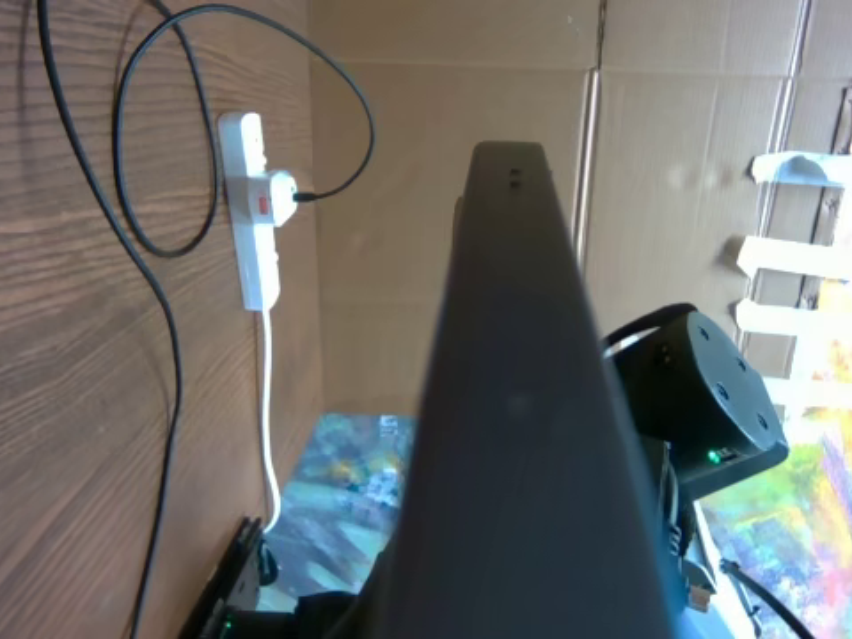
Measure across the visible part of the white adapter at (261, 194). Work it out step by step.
True size ~ 20.0 cm
Opposite edges: (250, 112), (276, 297)
Size in pixels = sqrt((276 - 250)**2 + (297 - 112)**2) = 187 px
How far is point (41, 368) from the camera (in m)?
0.320
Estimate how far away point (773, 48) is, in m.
0.874
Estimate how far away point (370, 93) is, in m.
0.904
